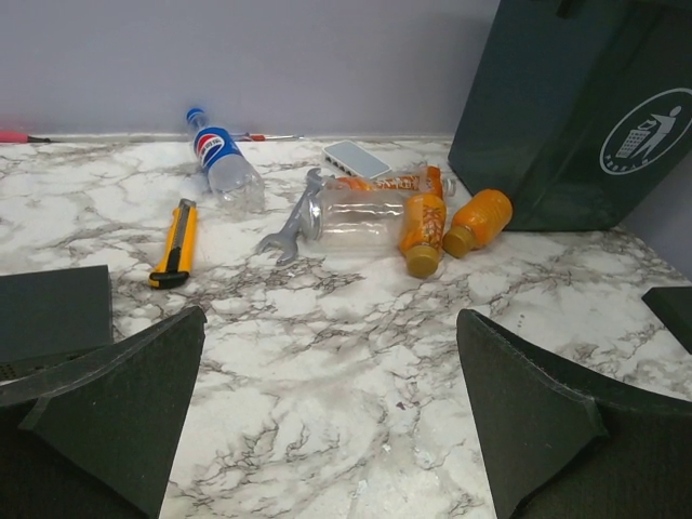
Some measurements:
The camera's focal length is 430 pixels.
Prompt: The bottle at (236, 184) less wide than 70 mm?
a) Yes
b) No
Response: a

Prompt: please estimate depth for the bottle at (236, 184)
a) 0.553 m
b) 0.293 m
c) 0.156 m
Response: a

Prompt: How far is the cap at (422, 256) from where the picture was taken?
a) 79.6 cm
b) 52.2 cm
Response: b

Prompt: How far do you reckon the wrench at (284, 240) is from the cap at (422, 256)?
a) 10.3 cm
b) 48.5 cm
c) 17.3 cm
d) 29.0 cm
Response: c

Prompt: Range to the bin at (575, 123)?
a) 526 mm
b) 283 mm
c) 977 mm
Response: a

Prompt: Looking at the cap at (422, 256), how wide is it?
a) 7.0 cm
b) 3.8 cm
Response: b

